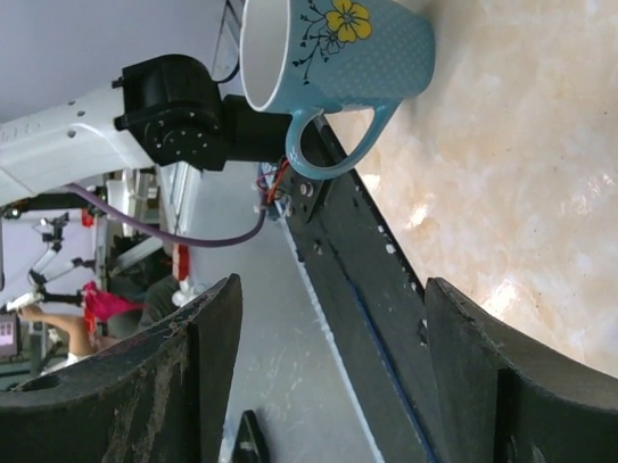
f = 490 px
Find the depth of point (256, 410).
60.3 centimetres.
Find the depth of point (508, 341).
9.3 centimetres.
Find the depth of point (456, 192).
28.5 centimetres.
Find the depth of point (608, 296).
20.1 centimetres.
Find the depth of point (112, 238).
322.5 centimetres.
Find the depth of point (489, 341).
9.3 centimetres.
